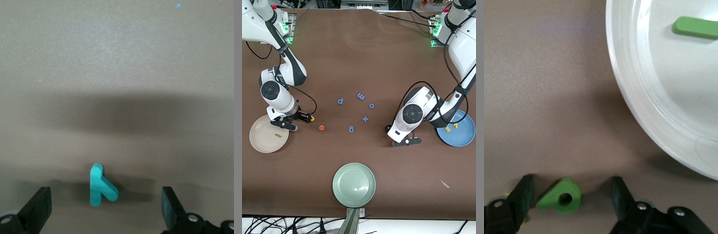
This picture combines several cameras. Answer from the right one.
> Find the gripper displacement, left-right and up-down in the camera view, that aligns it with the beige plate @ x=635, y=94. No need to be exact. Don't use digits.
right: forty millimetres; up: seventy-seven millimetres
